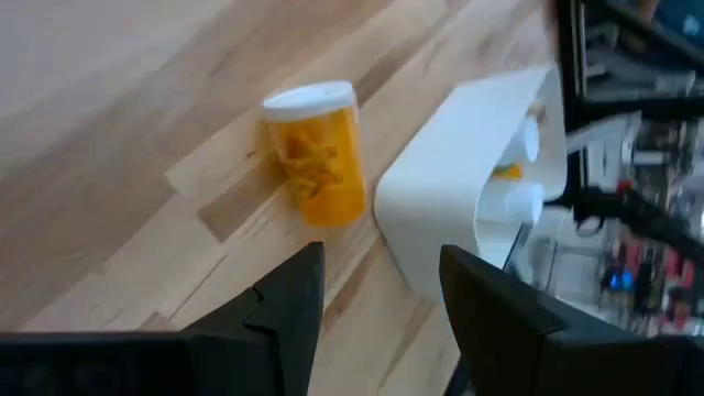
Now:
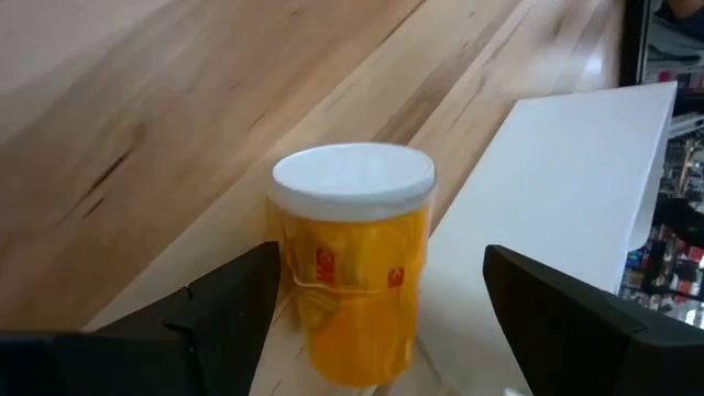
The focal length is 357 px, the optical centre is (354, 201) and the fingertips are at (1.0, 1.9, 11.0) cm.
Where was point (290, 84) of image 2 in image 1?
[294, 48]
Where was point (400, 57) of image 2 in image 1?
[363, 42]
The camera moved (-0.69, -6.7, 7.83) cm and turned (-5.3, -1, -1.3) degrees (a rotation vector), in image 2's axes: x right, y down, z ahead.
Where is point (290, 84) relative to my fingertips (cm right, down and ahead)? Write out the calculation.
Same point in image 1: (294, 48)
Lens distortion: small
Without the rotation = (294, 48) rotated by (5.3, 1, 1.3) degrees = (302, 6)
Parallax in y = 6 - 84 = -78 px
Pixels from centre = 6 - 201 = -195 px
Depth = (focal length * move down - pixels from centre * move ahead) / parallax = (357 * (-6.7) - (-195) * 7.83) / (-78) = (-2391.9 - (-1526.85)) / (-78) = -865.05 / (-78) = 11.1 cm
Right of the camera = (x - centre x) * depth / focal length = (290 - 354) * 11.1 / 357 = -2.0 cm
Down from the camera = (y - centre y) * depth / focal length = (84 - 201) * 11.1 / 357 = -3.6 cm
From the fingertips = (right, down, depth) - fingertips = (-2.0, -3.6, 11.1) - (1.0, 1.9, 11.0) = (-3.0, -5.5, 0.1) cm
Is that point where the fingertips would close? no
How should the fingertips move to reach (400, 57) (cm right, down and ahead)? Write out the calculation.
Same point in image 1: (363, 42)
Lens distortion: small
Without the rotation = (363, 42) rotated by (5.3, 1, 1.3) degrees = (374, 1)
Parallax in y = 1 - 57 = -56 px
Pixels from centre = 1 - 201 = -200 px
Depth = (focal length * move down - pixels from centre * move ahead) / parallax = (357 * (-6.7) - (-200) * 7.83) / (-56) = (-2391.9 - (-1566)) / (-56) = -825.9 / (-56) = 14.7 cm
Right of the camera = (x - centre x) * depth / focal length = (400 - 354) * 14.7 / 357 = 1.9 cm
Down from the camera = (y - centre y) * depth / focal length = (57 - 201) * 14.7 / 357 = -5.9 cm
From the fingertips = (right, down, depth) - fingertips = (1.9, -5.9, 14.7) - (1.0, 1.9, 11.0) = (0.9, -7.8, 3.7) cm
Is that point where the fingertips would close? no
